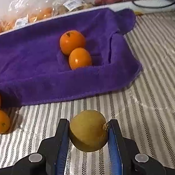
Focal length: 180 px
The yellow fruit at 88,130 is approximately 0.9 in in width.
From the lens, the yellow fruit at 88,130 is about 4.0 in away.
